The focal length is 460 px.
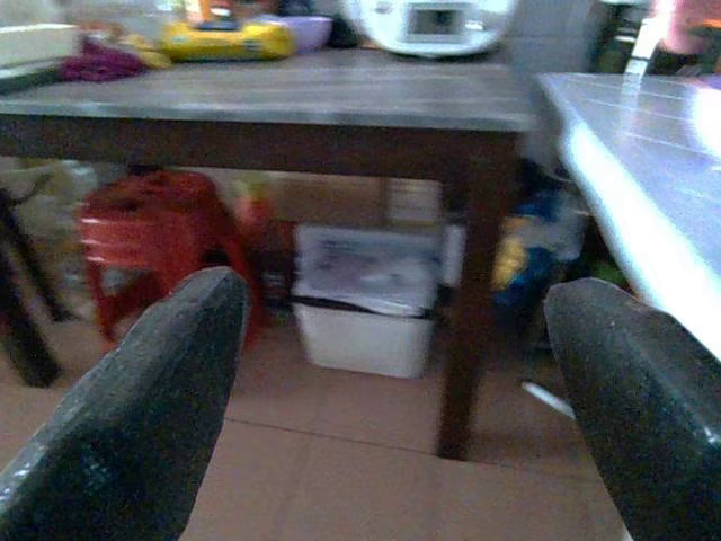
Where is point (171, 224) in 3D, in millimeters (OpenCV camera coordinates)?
(-370, -80, 891)

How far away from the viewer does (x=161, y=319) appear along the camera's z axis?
0.074m

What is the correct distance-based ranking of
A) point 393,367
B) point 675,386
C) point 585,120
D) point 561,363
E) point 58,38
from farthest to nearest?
point 393,367
point 58,38
point 585,120
point 561,363
point 675,386

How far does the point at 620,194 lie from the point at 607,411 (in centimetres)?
36.5

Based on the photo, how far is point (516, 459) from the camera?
2.994 feet

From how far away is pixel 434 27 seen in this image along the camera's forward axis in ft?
2.714

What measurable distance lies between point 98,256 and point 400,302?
0.616 m

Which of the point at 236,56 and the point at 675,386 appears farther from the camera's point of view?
the point at 236,56

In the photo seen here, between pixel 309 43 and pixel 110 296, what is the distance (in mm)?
722

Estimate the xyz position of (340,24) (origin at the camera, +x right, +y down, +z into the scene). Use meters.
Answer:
(-0.044, -0.540, 1.014)

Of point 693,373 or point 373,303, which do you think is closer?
point 693,373

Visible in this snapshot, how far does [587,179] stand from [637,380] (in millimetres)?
460

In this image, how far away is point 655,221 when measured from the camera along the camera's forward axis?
32.0 centimetres

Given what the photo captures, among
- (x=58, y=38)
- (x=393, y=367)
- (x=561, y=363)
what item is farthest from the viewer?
(x=393, y=367)

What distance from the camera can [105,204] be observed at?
3.031ft

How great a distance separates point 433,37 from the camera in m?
0.825

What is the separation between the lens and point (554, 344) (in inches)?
3.88

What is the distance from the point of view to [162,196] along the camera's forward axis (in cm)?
95.0

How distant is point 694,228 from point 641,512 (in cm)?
29.0

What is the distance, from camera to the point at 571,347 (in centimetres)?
9.0

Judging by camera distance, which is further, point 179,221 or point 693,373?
point 179,221

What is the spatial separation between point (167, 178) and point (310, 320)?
453mm

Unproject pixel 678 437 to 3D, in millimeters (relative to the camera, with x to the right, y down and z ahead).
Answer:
(43, 23, 62)
